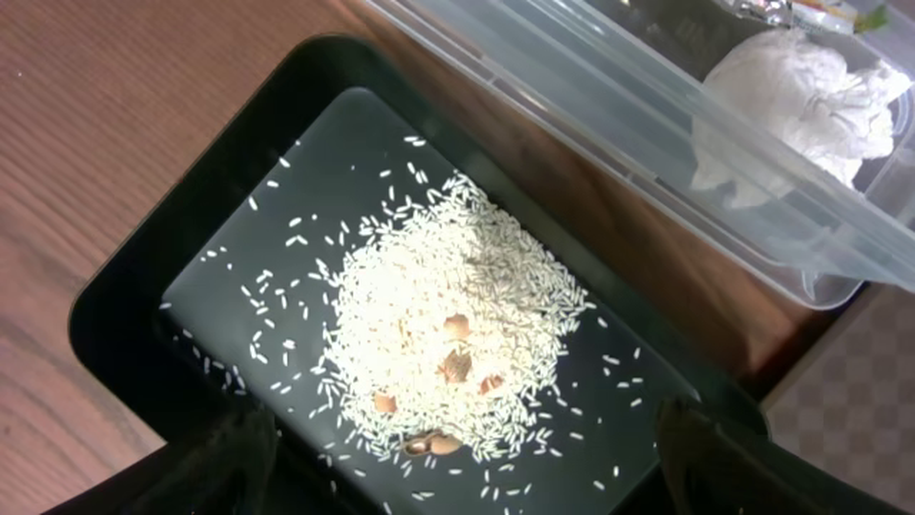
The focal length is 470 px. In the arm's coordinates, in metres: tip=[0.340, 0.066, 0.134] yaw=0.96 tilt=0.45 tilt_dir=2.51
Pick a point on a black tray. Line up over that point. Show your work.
Black tray: at (122, 334)
Spot straight below the gripper: (456, 323)
Offset right in the picture: about -0.164 m
Offset up in the picture: about -0.005 m
Picture right, in the arm's axes = (cos(yaw), sin(yaw)) = (cos(0.96), sin(0.96)) = (0.574, 0.819)
Picture up, in the arm's axes = (-sin(yaw), cos(yaw)) = (-0.819, 0.574)
Move = offset right * picture right + offset up * picture up = -0.164 * (0.574, 0.819) + (-0.005) * (-0.819, 0.574) = (-0.090, -0.137) m
Target = tip + move = (0.340, 0.066) + (-0.090, -0.137) = (0.250, -0.071) m
Distance to move = sqrt((-0.090)^2 + (-0.137)^2) = 0.164 m
Lined up to begin with (within 0.02 m)? 0.164 >= 0.02, so no
